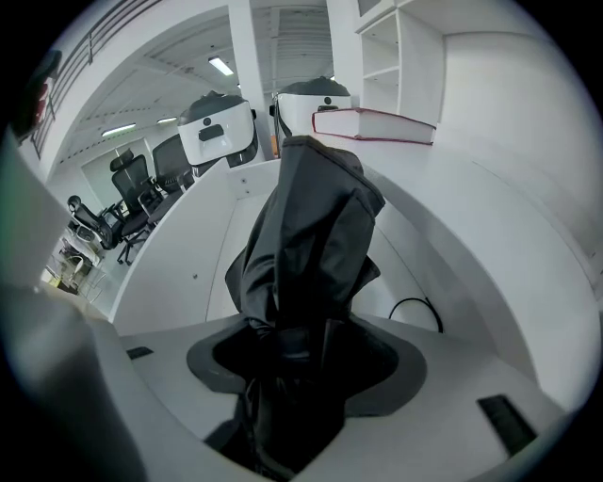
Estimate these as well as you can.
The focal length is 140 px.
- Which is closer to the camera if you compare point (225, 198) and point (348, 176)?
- point (348, 176)
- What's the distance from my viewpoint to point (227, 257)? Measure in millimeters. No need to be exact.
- 207 millimetres
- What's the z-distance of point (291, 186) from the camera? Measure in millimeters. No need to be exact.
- 65 millimetres
